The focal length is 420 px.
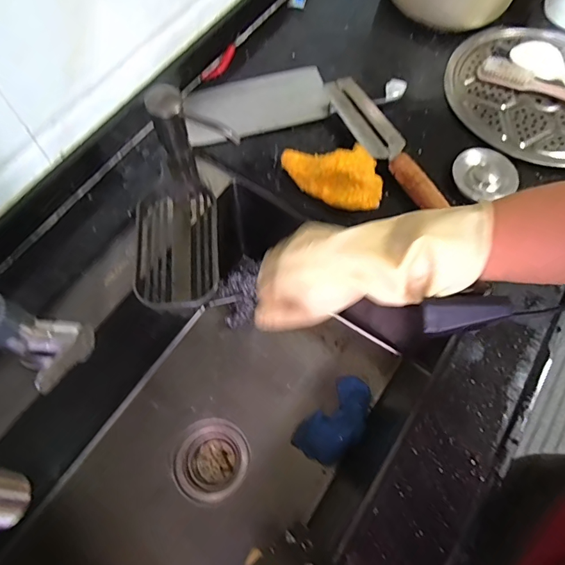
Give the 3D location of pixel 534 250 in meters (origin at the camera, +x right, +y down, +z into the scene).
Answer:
(0.191, -0.024, 0.321)

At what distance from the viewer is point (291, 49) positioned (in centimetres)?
67.7

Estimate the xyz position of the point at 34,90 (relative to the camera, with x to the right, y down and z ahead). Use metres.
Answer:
(-0.259, -0.201, 0.443)

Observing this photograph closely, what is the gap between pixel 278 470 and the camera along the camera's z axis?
62.9cm

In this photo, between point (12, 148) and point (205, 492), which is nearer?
point (12, 148)

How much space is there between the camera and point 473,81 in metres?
0.649

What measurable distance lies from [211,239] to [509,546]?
0.431 metres

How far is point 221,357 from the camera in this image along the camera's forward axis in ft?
2.244

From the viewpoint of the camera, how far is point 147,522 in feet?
2.115

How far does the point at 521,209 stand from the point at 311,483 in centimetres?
47.7

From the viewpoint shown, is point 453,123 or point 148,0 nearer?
point 148,0

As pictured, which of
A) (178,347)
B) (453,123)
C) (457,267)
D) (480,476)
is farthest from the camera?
(178,347)

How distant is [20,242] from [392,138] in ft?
1.623

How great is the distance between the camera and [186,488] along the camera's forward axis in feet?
2.010

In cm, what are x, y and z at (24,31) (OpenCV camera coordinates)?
(-24.6, -23.8, 40.3)

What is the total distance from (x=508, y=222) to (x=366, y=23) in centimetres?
54.0

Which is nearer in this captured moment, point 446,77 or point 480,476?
point 480,476

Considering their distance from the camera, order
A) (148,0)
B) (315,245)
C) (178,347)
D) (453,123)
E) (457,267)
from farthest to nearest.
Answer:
(178,347) > (453,123) > (148,0) > (315,245) > (457,267)

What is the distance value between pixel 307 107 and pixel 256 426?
49.0cm

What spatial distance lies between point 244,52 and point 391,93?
0.244 m

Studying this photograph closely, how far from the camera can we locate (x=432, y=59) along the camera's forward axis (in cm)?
67.6

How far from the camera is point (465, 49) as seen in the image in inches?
26.05

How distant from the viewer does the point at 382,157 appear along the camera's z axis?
0.562 meters
